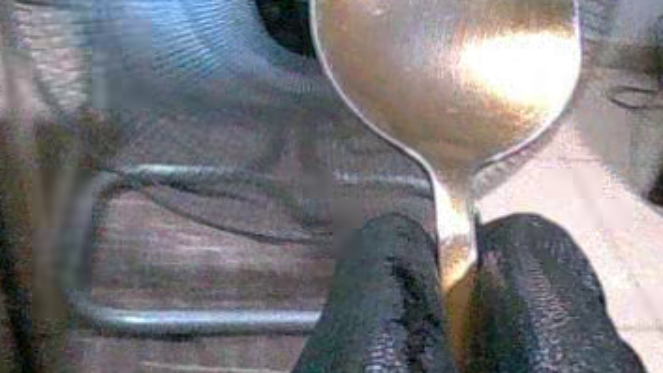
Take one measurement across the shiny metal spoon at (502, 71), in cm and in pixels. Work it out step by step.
Physical size ≈ 3.7 cm
Edges: (375, 130), (577, 38)
Size in pixels = √((577 - 375)² + (130 - 38)²) = 222 px
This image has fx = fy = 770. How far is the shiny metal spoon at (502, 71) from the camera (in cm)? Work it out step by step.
Depth = focal length · physical size / size in pixels = 770 · 3.7 / 222 = 12.8 cm
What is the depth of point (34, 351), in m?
0.95
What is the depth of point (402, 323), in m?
0.07
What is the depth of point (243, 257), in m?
0.69
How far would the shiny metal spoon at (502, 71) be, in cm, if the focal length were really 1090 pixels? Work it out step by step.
Depth = focal length · physical size / size in pixels = 1090 · 3.7 / 222 = 18.2 cm
